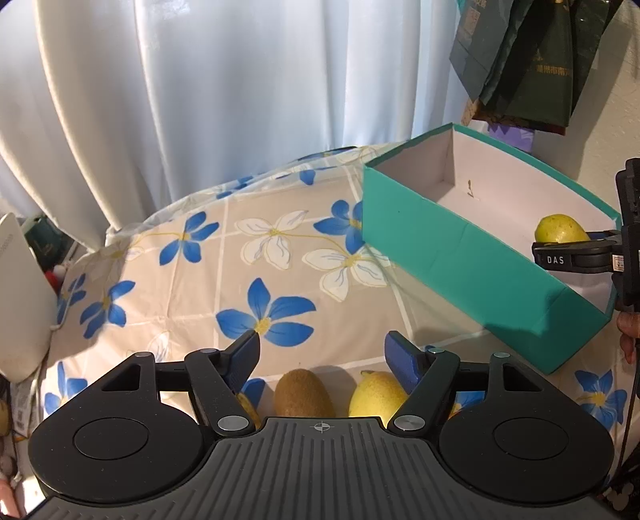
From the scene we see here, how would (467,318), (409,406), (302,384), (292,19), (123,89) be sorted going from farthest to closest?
(292,19), (123,89), (467,318), (302,384), (409,406)

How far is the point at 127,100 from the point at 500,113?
58.4cm

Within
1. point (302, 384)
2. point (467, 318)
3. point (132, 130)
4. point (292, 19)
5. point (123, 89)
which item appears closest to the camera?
point (302, 384)

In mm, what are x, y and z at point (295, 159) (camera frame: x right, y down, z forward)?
(-49, -205, 562)

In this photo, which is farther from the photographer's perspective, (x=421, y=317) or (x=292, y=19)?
(x=292, y=19)

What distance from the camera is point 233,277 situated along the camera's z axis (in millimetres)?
357

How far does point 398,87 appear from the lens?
0.490 meters

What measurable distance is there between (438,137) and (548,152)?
0.356 metres

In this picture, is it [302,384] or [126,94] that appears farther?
[126,94]

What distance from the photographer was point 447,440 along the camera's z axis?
0.053m

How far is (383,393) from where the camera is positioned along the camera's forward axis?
0.203 meters

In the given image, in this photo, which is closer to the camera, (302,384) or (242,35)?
(302,384)

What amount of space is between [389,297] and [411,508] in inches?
11.29

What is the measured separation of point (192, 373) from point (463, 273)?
26.0 centimetres

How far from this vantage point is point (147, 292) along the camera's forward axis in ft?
1.148

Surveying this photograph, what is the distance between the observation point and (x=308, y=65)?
426 mm

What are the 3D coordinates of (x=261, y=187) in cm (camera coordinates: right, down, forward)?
(-9.6, -12.5, 47.3)

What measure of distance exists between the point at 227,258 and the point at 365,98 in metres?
0.387

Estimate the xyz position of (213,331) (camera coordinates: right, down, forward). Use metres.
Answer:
(-0.117, 0.073, 0.307)

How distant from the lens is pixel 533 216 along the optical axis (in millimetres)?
352

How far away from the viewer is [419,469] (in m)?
0.046

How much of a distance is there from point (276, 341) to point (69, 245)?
19.48 inches

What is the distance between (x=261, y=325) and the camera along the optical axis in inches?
12.17
